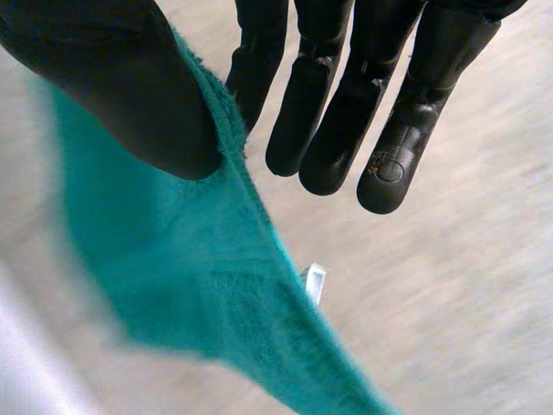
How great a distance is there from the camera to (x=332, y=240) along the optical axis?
0.605 m

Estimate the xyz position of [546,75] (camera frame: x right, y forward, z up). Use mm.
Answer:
(486, 648, 239)

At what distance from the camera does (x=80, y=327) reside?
0.576 m

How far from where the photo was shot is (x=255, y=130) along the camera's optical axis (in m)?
0.615

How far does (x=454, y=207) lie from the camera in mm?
620

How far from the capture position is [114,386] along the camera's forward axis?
0.572m

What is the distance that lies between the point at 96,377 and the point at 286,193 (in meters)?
0.428

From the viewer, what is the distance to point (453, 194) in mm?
620

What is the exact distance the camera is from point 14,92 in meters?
0.600

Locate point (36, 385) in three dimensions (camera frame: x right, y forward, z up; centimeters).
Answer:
(-35.2, 51.8, -26.1)

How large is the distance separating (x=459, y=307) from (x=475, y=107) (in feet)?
1.151

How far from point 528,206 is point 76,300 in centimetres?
78.3

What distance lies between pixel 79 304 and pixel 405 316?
1.762 ft

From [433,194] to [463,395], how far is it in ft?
1.102

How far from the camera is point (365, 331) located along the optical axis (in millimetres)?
598

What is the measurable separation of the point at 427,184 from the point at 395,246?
0.121m

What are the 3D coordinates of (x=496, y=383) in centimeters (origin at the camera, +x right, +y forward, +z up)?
(36.6, 60.3, -29.3)

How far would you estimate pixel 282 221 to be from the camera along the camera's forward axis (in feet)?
1.982
